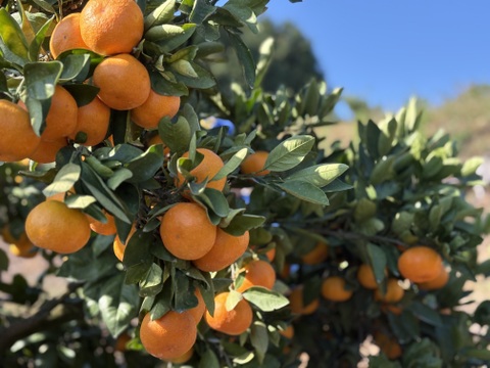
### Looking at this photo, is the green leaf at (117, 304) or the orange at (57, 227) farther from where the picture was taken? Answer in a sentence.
Of the green leaf at (117, 304) and the orange at (57, 227), the more distant from the viewpoint is the green leaf.

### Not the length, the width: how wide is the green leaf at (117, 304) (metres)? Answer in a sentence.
The estimated width of the green leaf at (117, 304) is 0.052 metres.

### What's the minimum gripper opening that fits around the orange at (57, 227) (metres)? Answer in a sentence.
The width of the orange at (57, 227) is 0.063 metres.

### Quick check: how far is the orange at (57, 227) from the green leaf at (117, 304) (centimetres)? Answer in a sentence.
In the real scene, the orange at (57, 227) and the green leaf at (117, 304) are separated by 39.6 centimetres, point to point.

